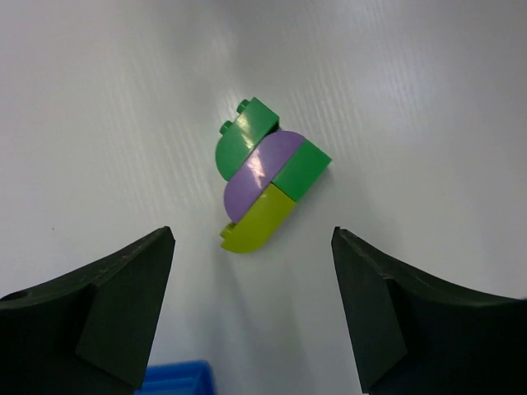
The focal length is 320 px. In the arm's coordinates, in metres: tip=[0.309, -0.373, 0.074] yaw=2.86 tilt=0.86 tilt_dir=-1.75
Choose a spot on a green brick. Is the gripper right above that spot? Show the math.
Green brick: pixel (308, 162)
Going straight down, the gripper lands at: (261, 229)
Offset right in the picture ≈ 0.027 m
Offset up in the picture ≈ 0.038 m
Picture right, in the arm's axes = (cos(yaw), sin(yaw)) = (cos(2.86), sin(2.86)) = (-0.961, 0.278)
Picture up, in the arm's axes = (-sin(yaw), cos(yaw)) = (-0.278, -0.961)
Move = offset right × picture right + offset up × picture up = 0.027 × (-0.961, 0.278) + 0.038 × (-0.278, -0.961) = (-0.037, -0.029) m
Target = tip + move = (0.309, -0.373) + (-0.037, -0.029) = (0.272, -0.402) m
Length of the move = √((-0.037)² + (-0.029)²) = 0.047 m
Lined up (within 0.02 m)? 0.047 ≥ 0.02, so no
